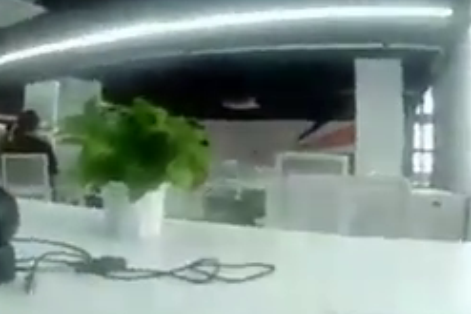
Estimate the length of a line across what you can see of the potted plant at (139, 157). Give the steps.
Real size: about 27.7 cm
Edge pixels: (90, 188), (194, 123)
Apparent size = sqrt((194 - 90)^2 + (188 - 123)^2) = 123 px
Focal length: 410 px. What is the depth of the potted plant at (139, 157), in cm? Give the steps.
Depth = focal length * real size / apparent size = 410 * 27.7 / 123 = 92.3 cm
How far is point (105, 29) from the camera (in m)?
4.455
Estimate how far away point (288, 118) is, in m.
5.055
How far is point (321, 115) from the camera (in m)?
5.007
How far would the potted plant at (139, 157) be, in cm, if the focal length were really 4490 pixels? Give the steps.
Depth = focal length * real size / apparent size = 4490 * 27.7 / 123 = 1011.2 cm
